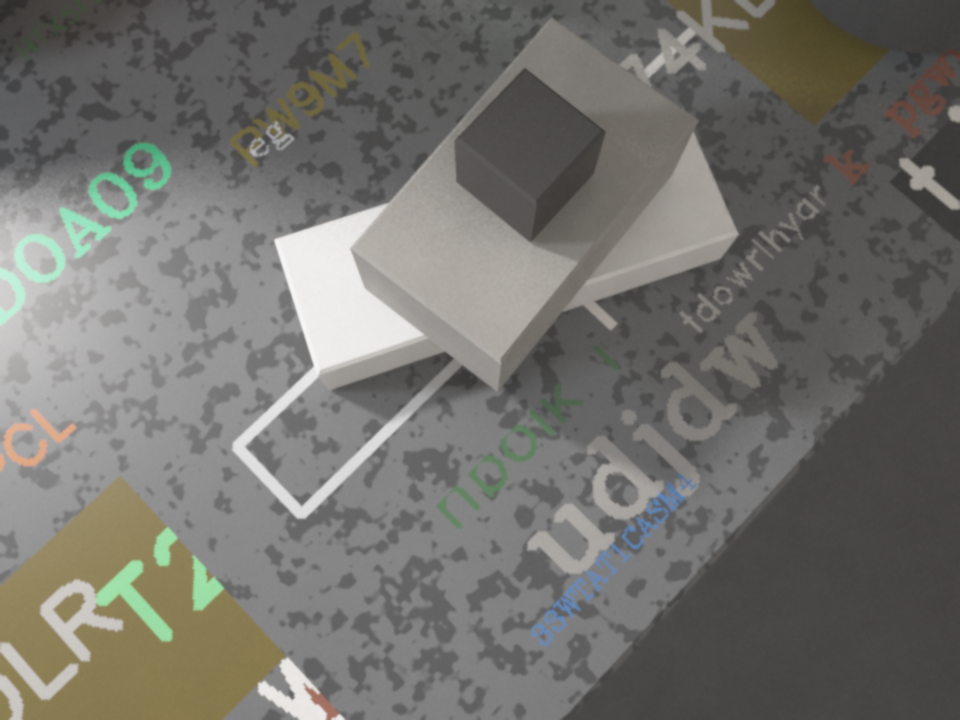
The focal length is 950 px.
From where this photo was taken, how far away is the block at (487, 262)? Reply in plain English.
Roughly 0.22 meters.
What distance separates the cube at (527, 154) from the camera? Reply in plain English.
I'd estimate 0.21 meters.
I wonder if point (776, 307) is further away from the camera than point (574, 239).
Yes
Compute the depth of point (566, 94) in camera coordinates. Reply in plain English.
Approximately 0.24 meters.
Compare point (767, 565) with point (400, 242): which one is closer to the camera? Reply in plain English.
That would be point (400, 242).
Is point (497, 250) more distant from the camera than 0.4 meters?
No
